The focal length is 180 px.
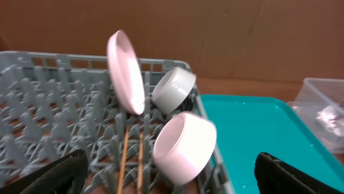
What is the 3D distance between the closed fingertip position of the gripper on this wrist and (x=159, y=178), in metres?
0.245

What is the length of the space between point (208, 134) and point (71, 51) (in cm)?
50.5

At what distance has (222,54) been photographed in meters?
0.594

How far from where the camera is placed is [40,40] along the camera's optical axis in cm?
51.4

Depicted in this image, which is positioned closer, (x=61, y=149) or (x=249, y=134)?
(x=61, y=149)

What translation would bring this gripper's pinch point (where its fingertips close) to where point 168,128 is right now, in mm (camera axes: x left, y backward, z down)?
(6, -211, 21)

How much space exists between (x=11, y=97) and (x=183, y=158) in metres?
0.350

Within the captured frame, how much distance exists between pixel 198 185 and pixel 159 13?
0.447m

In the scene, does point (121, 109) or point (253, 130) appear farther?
point (253, 130)

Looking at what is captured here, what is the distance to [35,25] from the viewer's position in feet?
1.600

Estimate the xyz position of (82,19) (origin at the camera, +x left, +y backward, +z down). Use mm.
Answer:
(253, -488, -222)

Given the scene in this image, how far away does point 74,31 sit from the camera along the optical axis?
19.96 inches

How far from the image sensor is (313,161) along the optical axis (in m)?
0.402

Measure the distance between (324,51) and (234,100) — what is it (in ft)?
1.326

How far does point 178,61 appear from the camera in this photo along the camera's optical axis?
1.614 ft

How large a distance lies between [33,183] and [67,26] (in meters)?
0.556

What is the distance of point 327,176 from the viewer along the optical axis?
1.226 feet

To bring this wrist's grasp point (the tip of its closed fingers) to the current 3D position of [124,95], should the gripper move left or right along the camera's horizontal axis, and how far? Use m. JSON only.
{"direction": "left", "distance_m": 0.085}

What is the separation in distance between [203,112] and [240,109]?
229mm

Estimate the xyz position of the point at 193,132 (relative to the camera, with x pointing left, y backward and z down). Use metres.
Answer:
(-0.031, -0.255, 0.051)

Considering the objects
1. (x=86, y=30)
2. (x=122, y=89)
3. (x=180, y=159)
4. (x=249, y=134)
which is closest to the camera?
(x=180, y=159)

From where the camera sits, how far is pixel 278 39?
1.901ft

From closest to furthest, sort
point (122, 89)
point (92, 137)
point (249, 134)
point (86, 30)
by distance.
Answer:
point (122, 89), point (92, 137), point (249, 134), point (86, 30)

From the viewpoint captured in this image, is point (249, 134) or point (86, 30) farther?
point (86, 30)

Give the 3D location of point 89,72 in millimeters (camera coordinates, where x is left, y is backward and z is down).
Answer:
(230, -478, -68)

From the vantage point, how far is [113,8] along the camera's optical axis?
478 millimetres

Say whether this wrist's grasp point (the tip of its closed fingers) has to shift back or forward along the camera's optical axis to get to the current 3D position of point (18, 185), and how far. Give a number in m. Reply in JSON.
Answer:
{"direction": "back", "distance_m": 0.037}
